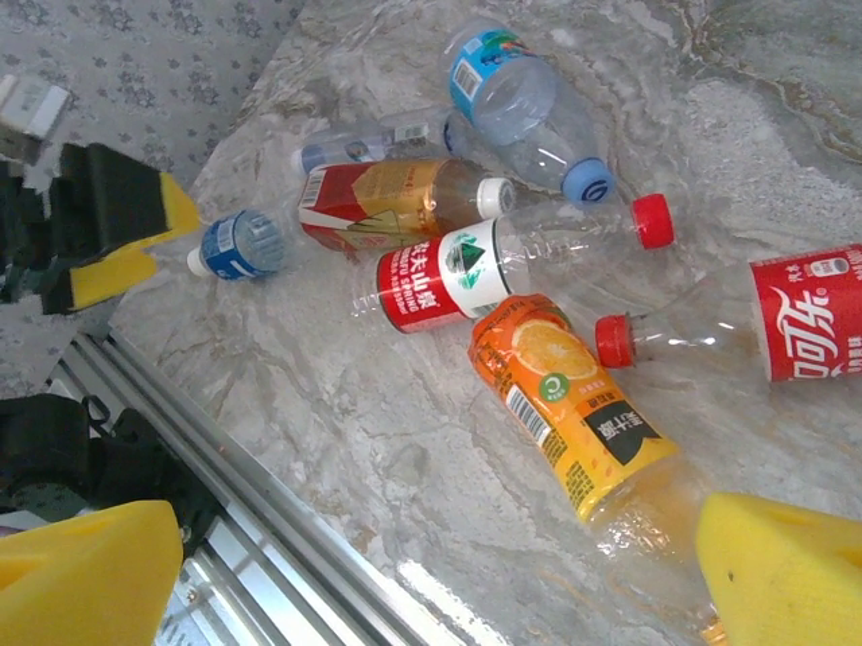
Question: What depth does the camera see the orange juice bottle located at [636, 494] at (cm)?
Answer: 24.6 cm

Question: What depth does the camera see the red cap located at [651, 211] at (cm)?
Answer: 30.7 cm

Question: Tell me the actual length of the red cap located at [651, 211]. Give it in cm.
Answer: 3.1 cm

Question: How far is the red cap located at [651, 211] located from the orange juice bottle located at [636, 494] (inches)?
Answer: 6.4 in

